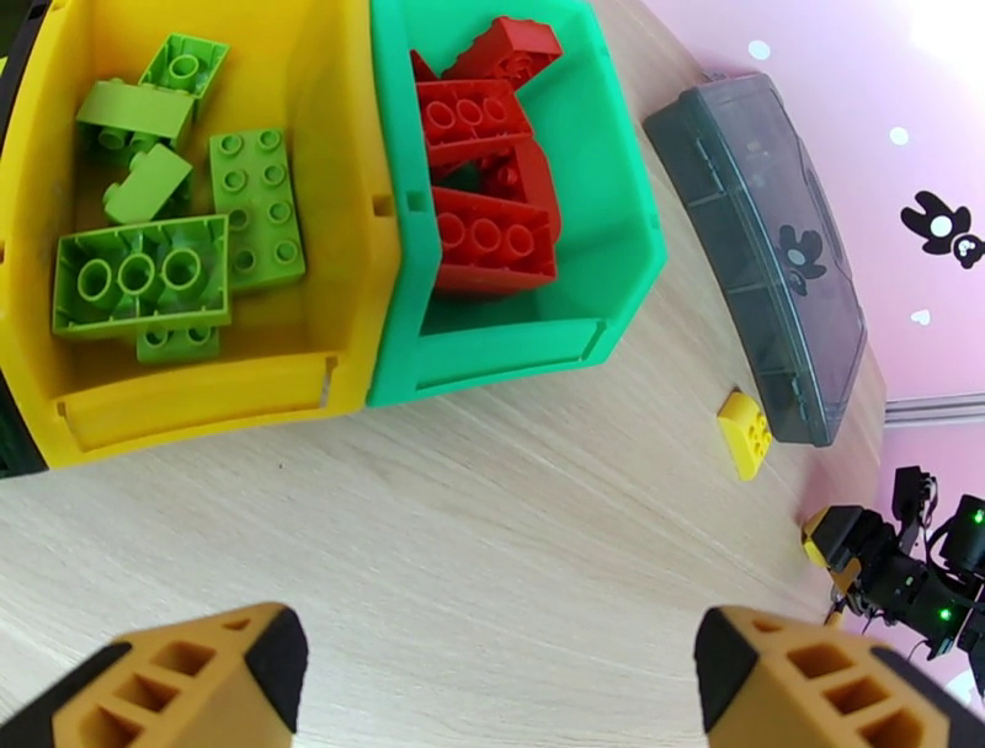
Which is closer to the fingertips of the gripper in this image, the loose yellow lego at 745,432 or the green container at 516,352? the green container
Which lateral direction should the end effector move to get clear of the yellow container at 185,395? right
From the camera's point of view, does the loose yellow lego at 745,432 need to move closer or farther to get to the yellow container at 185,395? closer
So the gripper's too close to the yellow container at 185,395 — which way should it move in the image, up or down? down
